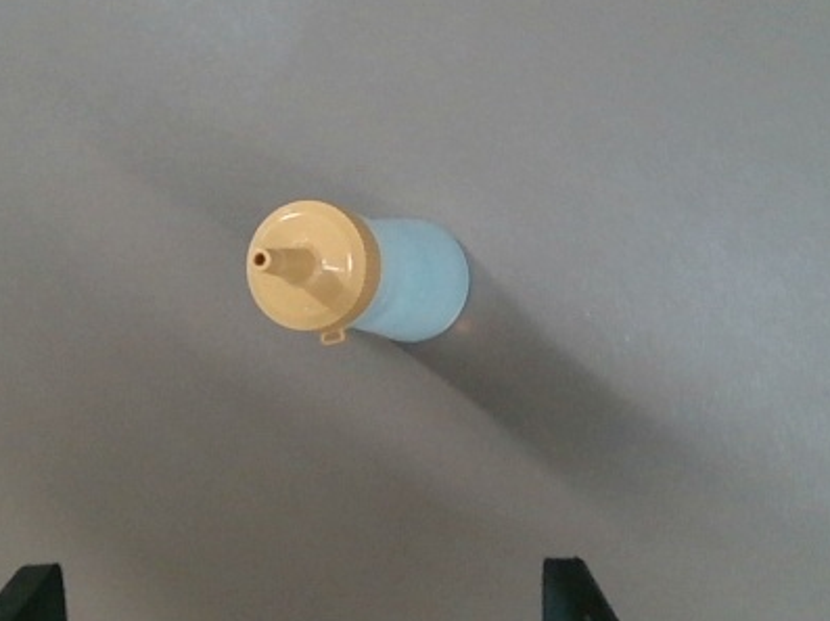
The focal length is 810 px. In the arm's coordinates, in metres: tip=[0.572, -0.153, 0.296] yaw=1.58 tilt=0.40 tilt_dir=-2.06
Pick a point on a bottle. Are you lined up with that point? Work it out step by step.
Bottle: pixel (356, 277)
Spot straight below the gripper: (528, 419)
Gap right in the image ≈ -0.042 m
Gap up in the image ≈ 0.070 m
Image right, in the arm's axes = (cos(yaw), sin(yaw)) = (cos(1.58), sin(1.58)) = (-0.009, 1.000)
Image up, in the arm's axes = (-sin(yaw), cos(yaw)) = (-1.000, -0.009)
Move = gap right · image right + gap up · image up = -0.042 · (-0.009, 1.000) + 0.070 · (-1.000, -0.009) = (-0.070, -0.043) m
New position = tip + move = (0.572, -0.153) + (-0.070, -0.043) = (0.502, -0.196) m
Length of the move = √((-0.070)² + (-0.043)²) = 0.082 m
Lined up (within 0.02 m)? 0.082 ≥ 0.02, so no
